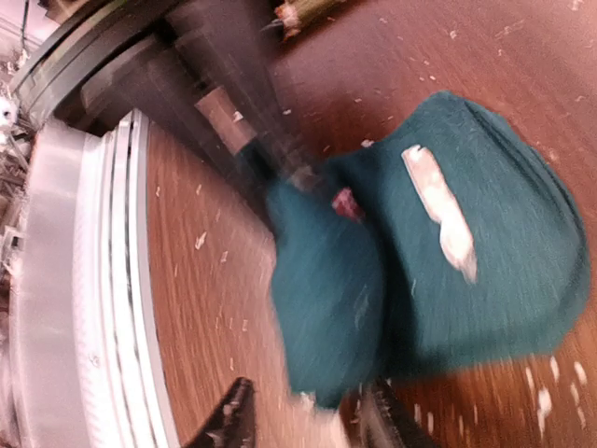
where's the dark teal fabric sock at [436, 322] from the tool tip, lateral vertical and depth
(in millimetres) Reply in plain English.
Roughly 44 millimetres right, 17 millimetres up and 14 millimetres forward.
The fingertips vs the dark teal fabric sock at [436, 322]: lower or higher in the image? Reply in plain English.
In the image, the fingertips appear lower than the dark teal fabric sock at [436, 322].
